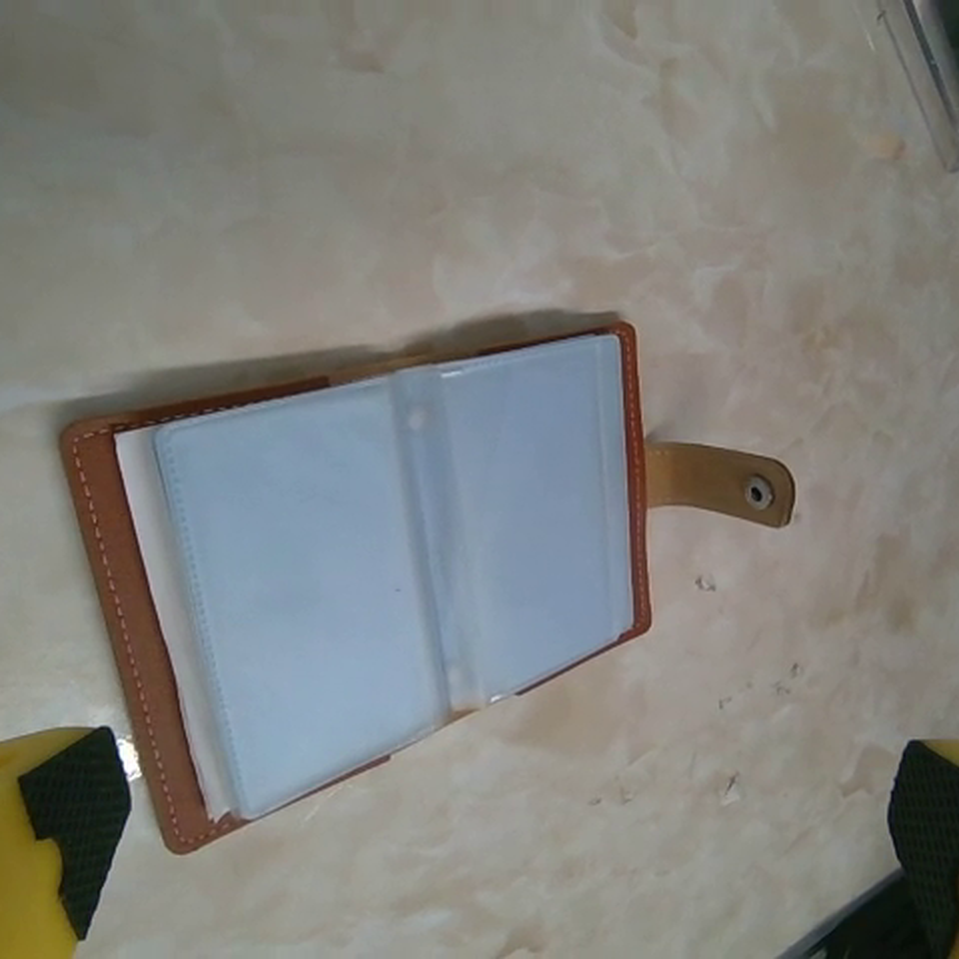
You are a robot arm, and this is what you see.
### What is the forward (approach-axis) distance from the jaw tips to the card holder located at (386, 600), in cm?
9.5cm

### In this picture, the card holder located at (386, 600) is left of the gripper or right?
left

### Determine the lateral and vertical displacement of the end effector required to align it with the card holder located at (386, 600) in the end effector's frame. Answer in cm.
left: 3.0cm / down: 4.0cm

